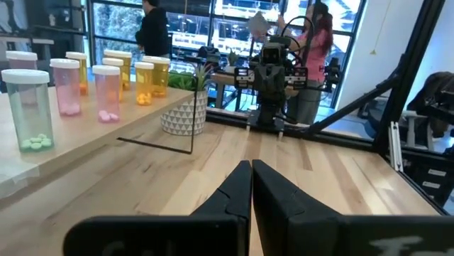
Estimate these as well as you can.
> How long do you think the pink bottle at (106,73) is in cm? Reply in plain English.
Judging from the image, the pink bottle at (106,73) is about 6.2 cm long.
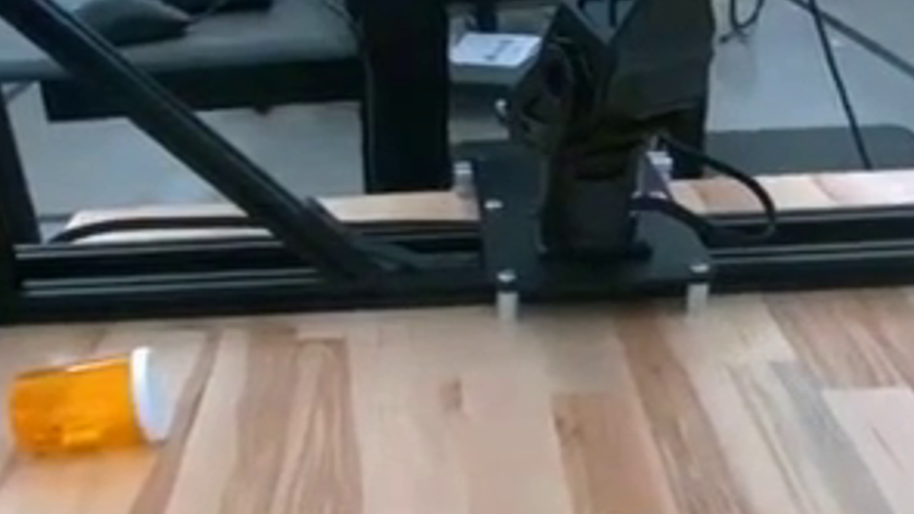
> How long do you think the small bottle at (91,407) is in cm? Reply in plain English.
Judging from the image, the small bottle at (91,407) is about 7.5 cm long.
